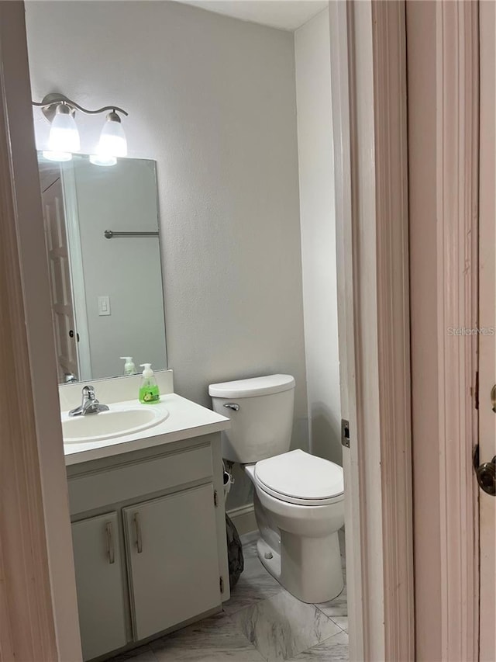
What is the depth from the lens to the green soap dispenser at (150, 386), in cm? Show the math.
Edges: (149, 363), (148, 404)
True span across the line of sight ≈ 16.4 cm
Span in the image = √((149 - 148)² + (404 - 363)²) = 41 px
Focal length ≈ 500 px
Depth = focal length · true span / span in the image = 500 · 16.4 / 41 = 200.0 cm
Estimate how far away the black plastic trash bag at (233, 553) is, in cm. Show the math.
Edges: (228, 514), (232, 591)
True span across the line of sight ≈ 30.9 cm
Span in the image = √((232 - 228)² + (591 - 514)²) = 77 px
Depth = focal length · true span / span in the image = 500 · 30.9 / 77 = 200.6 cm
